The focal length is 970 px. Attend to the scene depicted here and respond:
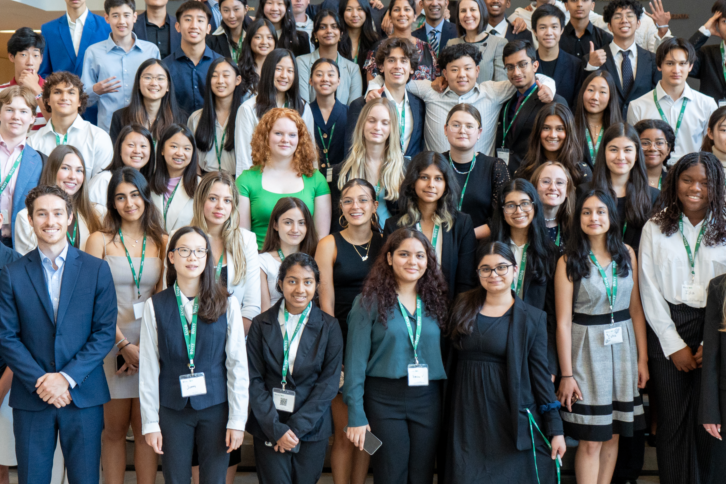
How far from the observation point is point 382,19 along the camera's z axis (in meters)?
6.73

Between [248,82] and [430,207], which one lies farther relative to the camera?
[248,82]

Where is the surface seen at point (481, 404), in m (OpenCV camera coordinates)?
(0.50, 0.70, 4.13)

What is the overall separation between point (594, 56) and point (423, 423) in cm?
283

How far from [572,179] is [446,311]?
1083mm

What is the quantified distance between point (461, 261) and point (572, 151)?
2.92ft

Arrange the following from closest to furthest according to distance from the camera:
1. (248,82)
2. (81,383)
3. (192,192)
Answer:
(81,383) < (192,192) < (248,82)

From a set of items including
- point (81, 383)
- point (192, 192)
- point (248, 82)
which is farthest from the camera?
point (248, 82)

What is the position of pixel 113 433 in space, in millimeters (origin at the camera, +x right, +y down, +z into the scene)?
(-1132, 868, 4368)

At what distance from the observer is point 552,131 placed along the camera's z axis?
4.86 meters

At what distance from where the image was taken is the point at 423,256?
4.10 metres

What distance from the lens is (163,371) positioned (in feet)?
13.1

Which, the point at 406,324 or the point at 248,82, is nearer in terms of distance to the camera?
the point at 406,324

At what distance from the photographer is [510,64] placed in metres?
5.35

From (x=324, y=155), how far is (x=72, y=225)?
1596 mm

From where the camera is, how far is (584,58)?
20.3 ft

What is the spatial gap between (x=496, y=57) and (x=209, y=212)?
2726 mm

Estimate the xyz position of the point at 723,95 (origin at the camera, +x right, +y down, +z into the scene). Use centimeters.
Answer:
(225, -91, 609)

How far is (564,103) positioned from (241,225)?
5.80ft

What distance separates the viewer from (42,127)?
5.42m

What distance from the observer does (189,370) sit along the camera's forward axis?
3.96 m

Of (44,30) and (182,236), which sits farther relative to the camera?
(44,30)

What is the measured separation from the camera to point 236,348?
13.2 ft
